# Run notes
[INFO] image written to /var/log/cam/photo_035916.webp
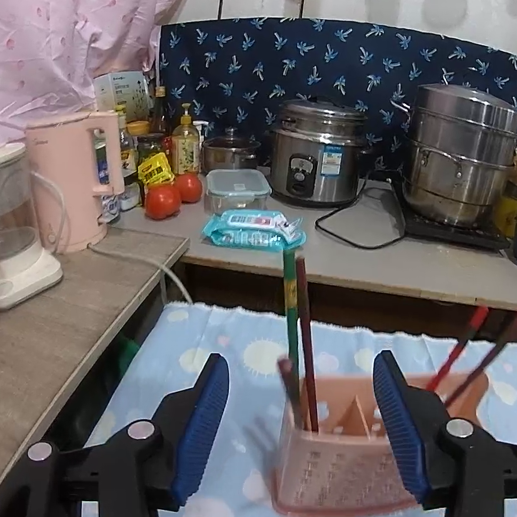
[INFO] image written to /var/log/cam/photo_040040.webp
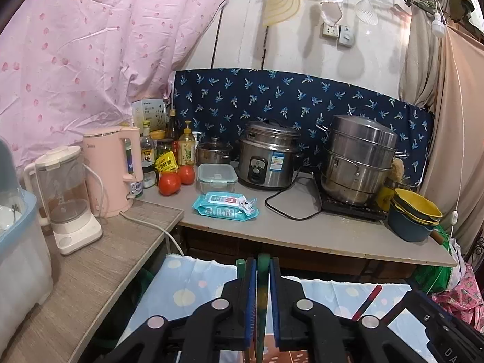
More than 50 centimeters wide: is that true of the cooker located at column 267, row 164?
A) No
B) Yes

A) No

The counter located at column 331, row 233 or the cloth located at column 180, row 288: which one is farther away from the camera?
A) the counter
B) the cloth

A) the counter

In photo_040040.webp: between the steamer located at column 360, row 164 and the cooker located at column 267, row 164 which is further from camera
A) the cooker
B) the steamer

A) the cooker

